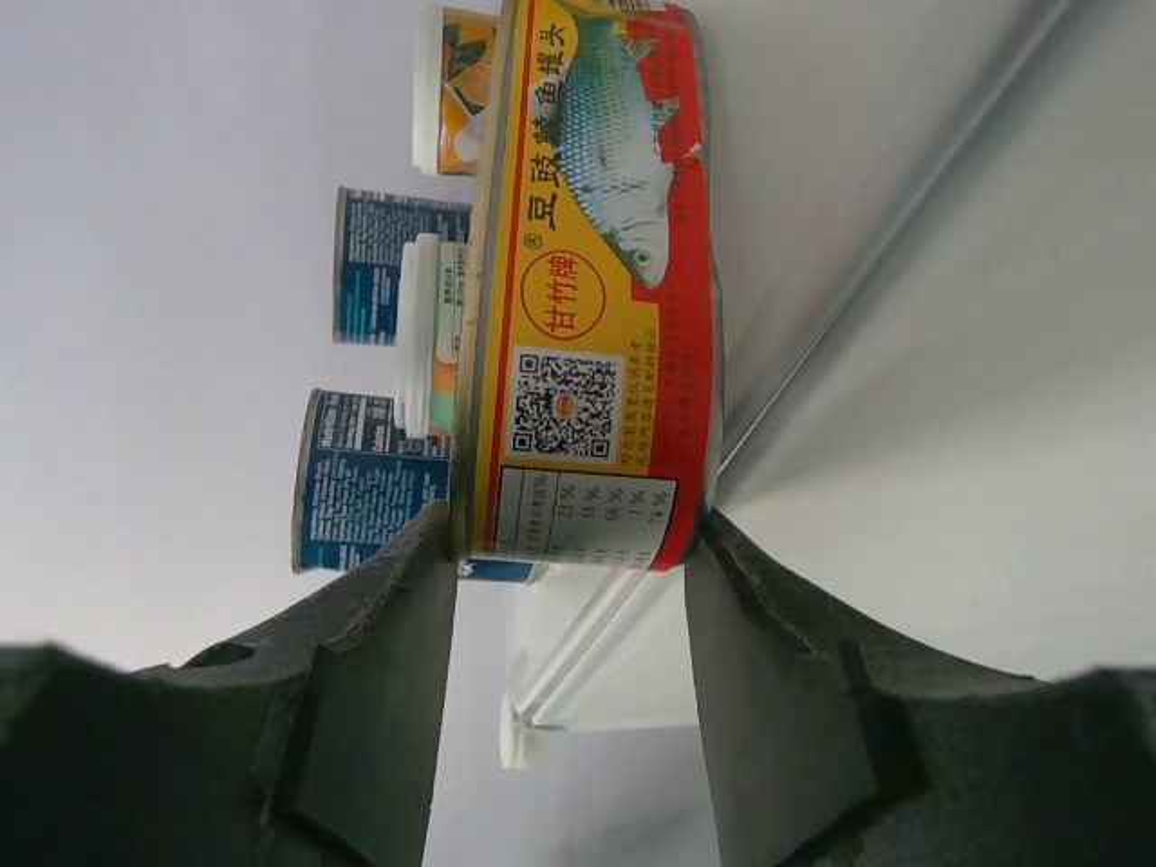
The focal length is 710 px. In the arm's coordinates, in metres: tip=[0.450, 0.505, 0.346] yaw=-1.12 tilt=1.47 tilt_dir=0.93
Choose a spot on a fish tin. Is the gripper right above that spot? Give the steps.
Fish tin: at (587, 407)
Spot straight below the gripper: (797, 516)
Offset right in the picture: about 0.039 m, after correcting for the viewing angle (in raw pixels, the point is left of the landing spot)
Offset up in the picture: about 0.013 m
Picture right, in the arm's axes = (cos(yaw), sin(yaw)) = (cos(-1.12), sin(-1.12)) = (0.436, -0.900)
Picture up, in the arm's axes = (-sin(yaw), cos(yaw)) = (0.900, 0.436)
Move = offset right * picture right + offset up * picture up = 0.039 * (0.436, -0.900) + 0.013 * (0.900, 0.436) = (0.029, -0.029) m
New position = tip + move = (0.450, 0.505) + (0.029, -0.029) = (0.479, 0.476) m
Distance to move = sqrt(0.029^2 + (-0.029)^2) = 0.041 m
Lined up (within 0.02 m)? 0.041 >= 0.02, so no
